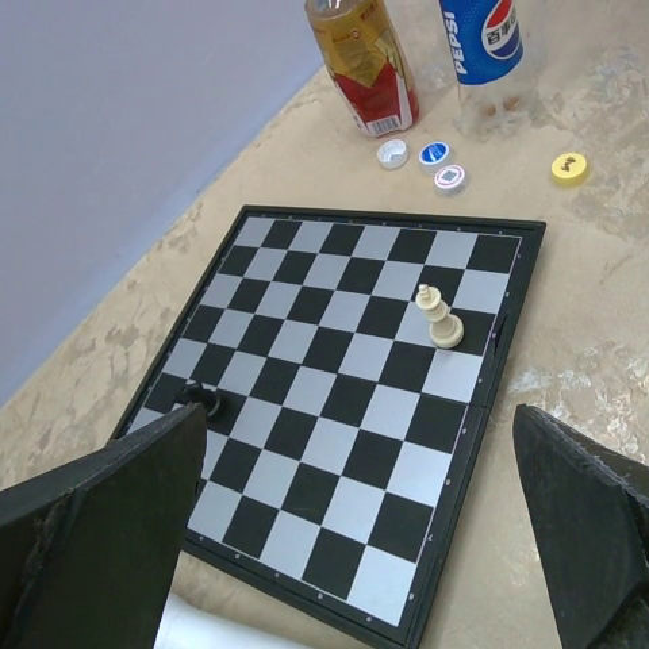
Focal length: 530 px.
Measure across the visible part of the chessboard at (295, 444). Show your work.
Actual size ≈ 31.4 cm
Endpoints: (253, 584), (366, 212)
Size in pixels = √((366 - 253)² + (584 - 212)²) = 389 px
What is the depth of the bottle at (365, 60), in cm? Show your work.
Actual size ≈ 7.1 cm
Endpoints: (330, 74), (400, 47)
Size in pixels = √((400 - 330)² + (74 - 47)²) = 75 px
Depth = focal length · actual size / size in pixels = 530 · 7.1 / 75 = 50.2 cm
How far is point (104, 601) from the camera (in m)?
0.094
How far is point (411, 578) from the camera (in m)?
0.316
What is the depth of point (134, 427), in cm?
45.3
